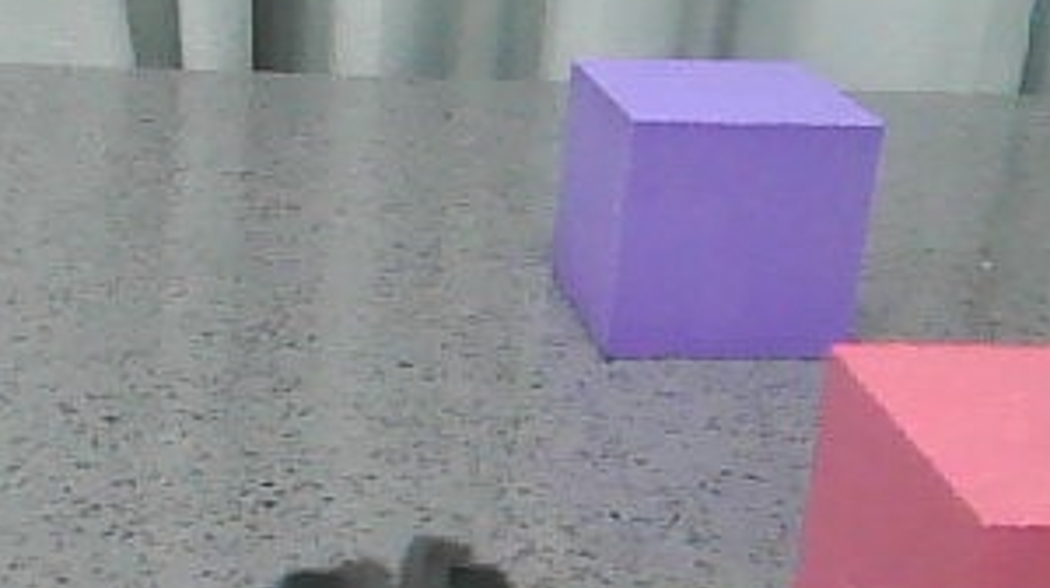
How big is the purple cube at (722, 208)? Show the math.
Real size ≈ 7.8 cm
Edges: (561, 208), (869, 208)
Size in pixels = 869 - 561 = 308 px
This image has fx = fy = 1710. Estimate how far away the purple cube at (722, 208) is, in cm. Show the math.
Depth = focal length * real size / size in pixels = 1710 * 7.8 / 308 = 43.3 cm
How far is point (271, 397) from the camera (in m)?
0.383
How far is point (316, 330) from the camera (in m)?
0.418
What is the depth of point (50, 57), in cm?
64.9
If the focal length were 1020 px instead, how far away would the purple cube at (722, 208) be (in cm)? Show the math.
Depth = focal length * real size / size in pixels = 1020 * 7.8 / 308 = 25.8 cm
